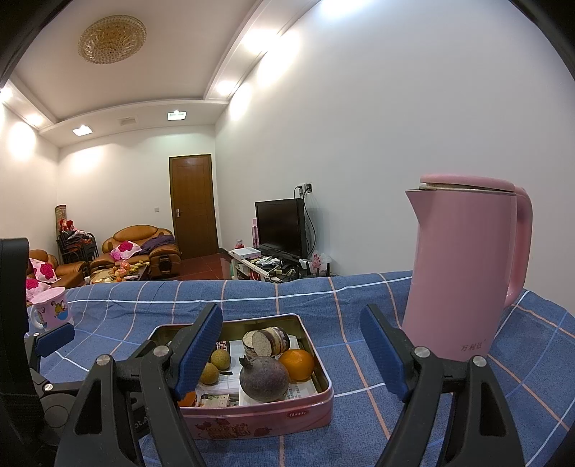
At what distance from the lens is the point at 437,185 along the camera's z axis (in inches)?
6.93

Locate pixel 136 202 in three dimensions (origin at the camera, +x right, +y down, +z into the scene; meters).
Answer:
(-2.927, -0.853, 3.428)

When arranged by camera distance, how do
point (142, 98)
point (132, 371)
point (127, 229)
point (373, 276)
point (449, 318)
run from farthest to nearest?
1. point (127, 229)
2. point (142, 98)
3. point (373, 276)
4. point (449, 318)
5. point (132, 371)

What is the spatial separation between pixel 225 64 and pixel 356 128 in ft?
7.22

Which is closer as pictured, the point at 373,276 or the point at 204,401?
the point at 204,401

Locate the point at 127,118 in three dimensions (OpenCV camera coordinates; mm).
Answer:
(-2904, -2309, 2616)

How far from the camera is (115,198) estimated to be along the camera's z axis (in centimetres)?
317.0

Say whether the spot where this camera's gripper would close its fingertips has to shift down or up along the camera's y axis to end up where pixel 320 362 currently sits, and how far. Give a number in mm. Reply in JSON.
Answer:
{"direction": "down", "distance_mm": 69}

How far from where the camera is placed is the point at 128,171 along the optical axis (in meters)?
3.26

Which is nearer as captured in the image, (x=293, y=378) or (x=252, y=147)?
(x=293, y=378)

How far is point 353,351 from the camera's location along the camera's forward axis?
0.26 m

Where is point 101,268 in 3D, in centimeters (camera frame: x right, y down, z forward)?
(-277.1, 31.1, 235.3)

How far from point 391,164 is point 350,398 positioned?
1.14 m

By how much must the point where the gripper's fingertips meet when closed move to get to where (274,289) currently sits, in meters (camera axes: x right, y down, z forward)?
(-0.026, 0.030, 0.219)

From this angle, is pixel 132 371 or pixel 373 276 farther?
pixel 373 276

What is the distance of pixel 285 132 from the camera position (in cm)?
185.4

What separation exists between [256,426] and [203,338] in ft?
0.37

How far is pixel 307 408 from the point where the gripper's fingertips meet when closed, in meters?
0.09

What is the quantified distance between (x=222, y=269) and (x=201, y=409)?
3.46 m

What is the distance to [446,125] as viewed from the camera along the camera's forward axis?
2.280 ft

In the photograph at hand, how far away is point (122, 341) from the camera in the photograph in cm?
26.7

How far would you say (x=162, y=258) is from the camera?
9.560 ft

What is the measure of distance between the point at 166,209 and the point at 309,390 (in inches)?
173.40

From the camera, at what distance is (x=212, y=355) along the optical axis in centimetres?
23.4

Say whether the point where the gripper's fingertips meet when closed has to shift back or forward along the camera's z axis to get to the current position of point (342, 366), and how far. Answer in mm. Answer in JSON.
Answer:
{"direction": "forward", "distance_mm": 102}

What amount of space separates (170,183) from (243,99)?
7.259 feet

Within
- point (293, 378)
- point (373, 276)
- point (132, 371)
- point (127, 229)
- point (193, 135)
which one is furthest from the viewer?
point (193, 135)
